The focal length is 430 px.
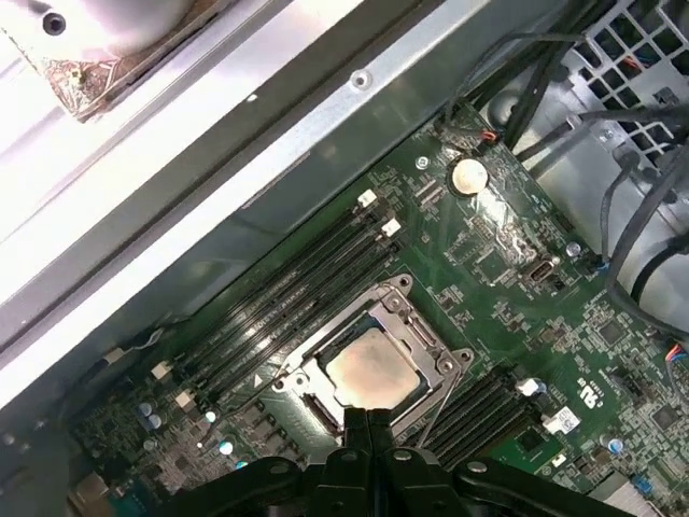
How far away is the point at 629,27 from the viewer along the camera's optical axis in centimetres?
20.4

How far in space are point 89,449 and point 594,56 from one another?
14.16 inches

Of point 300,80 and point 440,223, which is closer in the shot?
point 300,80

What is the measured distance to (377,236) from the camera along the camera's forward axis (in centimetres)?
24.1

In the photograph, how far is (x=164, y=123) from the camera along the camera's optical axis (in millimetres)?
275

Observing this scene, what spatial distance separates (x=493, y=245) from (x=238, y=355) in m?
0.161

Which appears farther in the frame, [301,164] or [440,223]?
[440,223]

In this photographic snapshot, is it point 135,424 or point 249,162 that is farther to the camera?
point 135,424

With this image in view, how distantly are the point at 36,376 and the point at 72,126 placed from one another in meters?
0.233

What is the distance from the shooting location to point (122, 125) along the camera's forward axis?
0.902 feet

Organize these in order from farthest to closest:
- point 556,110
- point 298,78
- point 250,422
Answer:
point 556,110
point 250,422
point 298,78

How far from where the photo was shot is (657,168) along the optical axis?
25.0cm

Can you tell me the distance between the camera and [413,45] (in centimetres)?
9.9

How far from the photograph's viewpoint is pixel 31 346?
0.100 m

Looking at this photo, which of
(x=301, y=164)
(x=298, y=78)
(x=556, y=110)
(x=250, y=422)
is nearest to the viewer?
(x=298, y=78)

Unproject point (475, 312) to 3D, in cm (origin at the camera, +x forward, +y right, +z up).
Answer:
(24.7, 7.7, -2.9)

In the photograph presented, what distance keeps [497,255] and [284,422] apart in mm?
157

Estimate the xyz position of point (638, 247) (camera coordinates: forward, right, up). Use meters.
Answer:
(0.259, 0.182, 0.010)

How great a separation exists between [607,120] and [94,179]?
1.055ft

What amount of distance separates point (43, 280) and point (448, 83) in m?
0.184

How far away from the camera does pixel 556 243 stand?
246mm

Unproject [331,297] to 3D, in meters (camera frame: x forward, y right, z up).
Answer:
(0.246, -0.006, -0.020)

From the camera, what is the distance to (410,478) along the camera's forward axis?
0.098 m
